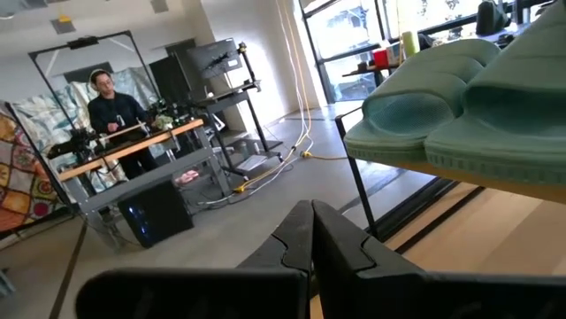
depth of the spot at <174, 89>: 300.8 centimetres.
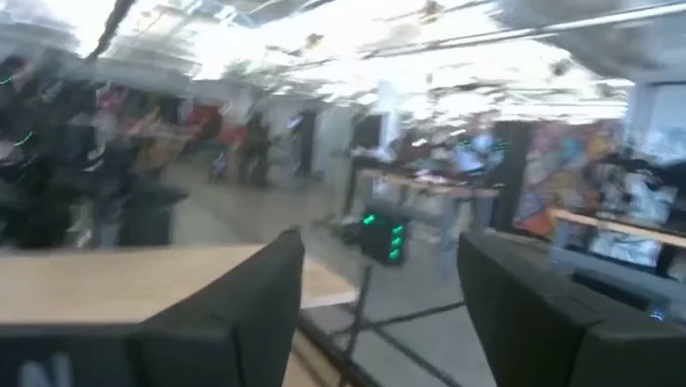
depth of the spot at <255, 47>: 447.9 centimetres.
